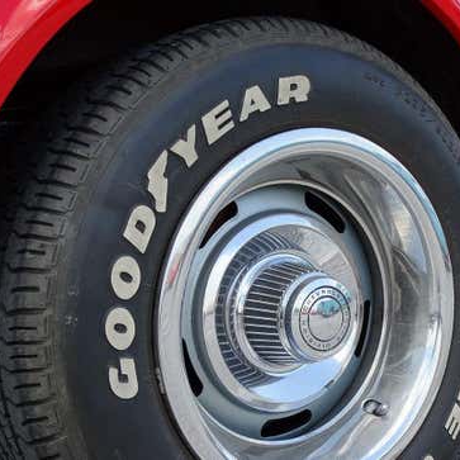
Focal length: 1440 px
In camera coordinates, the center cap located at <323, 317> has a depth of 4.9 feet.
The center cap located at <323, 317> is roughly 0.3 feet across.
